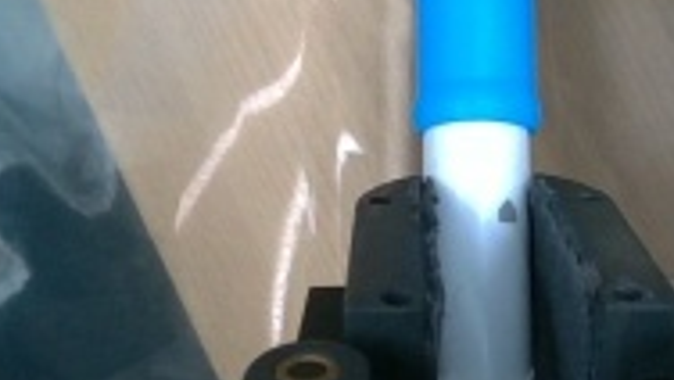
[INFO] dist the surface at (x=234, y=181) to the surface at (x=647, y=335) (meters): 0.101
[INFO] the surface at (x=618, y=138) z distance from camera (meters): 0.132
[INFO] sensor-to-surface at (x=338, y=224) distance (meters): 0.151
